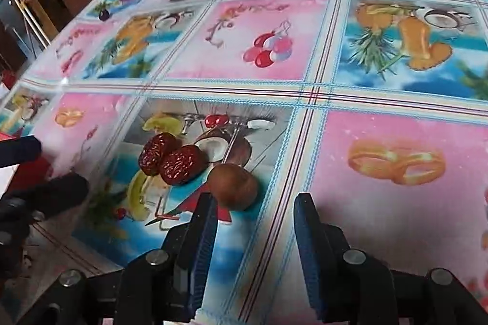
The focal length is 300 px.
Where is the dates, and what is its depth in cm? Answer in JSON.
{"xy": [158, 148], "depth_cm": 18.1}
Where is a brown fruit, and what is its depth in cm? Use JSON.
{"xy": [233, 186], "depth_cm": 14.5}
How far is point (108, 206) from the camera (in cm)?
17.8
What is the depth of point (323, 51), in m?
0.217
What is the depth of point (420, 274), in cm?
10.7
